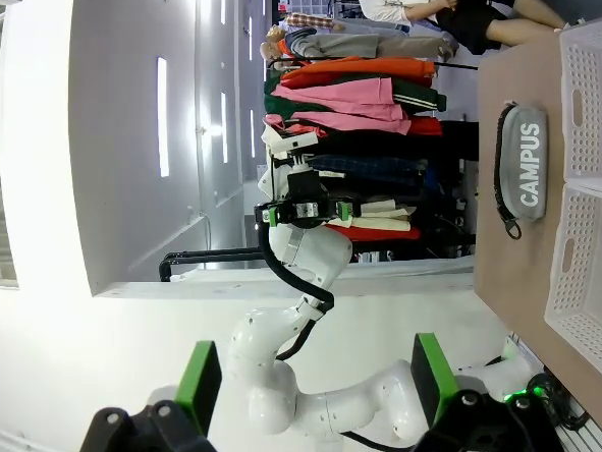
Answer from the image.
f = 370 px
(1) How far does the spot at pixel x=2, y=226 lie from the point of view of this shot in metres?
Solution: 2.21 meters
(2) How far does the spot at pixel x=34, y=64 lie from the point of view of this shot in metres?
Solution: 1.61 meters
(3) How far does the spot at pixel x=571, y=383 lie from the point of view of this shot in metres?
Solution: 0.45 meters
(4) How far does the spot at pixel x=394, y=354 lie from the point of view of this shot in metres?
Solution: 1.90 meters
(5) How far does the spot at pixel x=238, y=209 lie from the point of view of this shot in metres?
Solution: 5.80 meters
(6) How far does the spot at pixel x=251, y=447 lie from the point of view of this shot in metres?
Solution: 1.98 meters
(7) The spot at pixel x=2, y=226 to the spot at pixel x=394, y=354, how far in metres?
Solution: 2.96 meters
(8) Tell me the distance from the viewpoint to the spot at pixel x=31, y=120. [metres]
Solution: 1.68 meters
